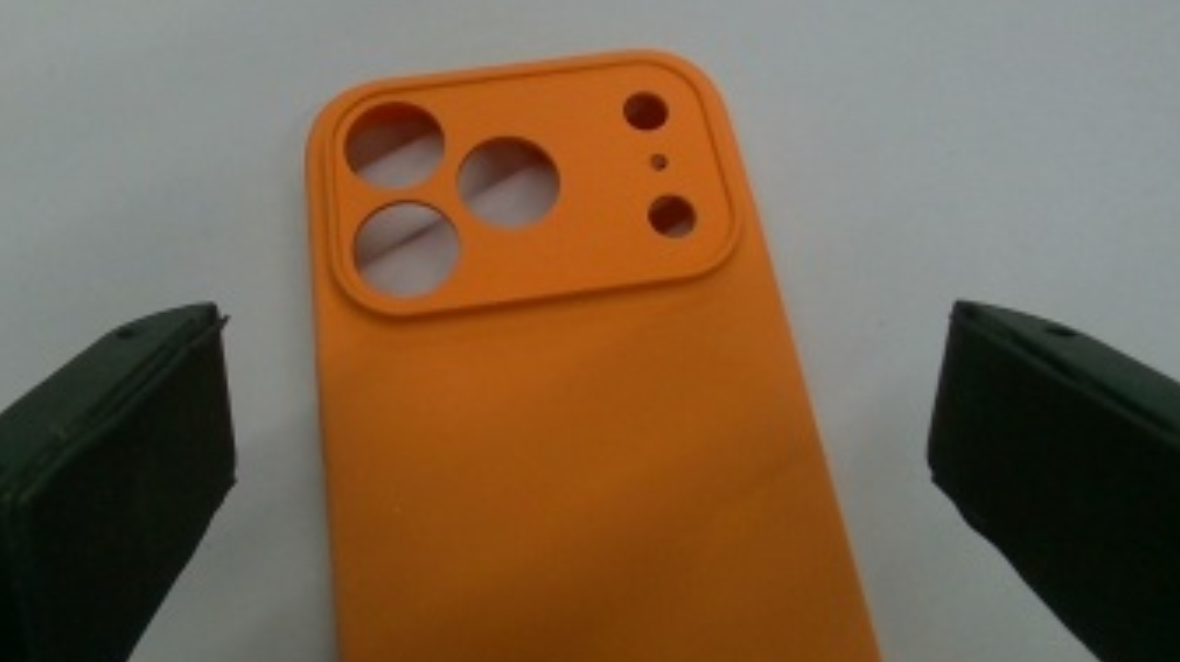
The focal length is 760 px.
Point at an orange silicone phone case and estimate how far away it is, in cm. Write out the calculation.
Pixel: (590, 555)
Endpoints: (324, 411), (795, 374)
Apparent size = sqrt((795 - 324)^2 + (411 - 374)^2) = 472 px
Real size ≈ 7.4 cm
Distance = focal length * real size / apparent size = 760 * 7.4 / 472 = 11.9 cm
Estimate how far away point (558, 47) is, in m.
0.154
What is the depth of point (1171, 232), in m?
0.141
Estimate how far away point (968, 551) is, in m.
0.121
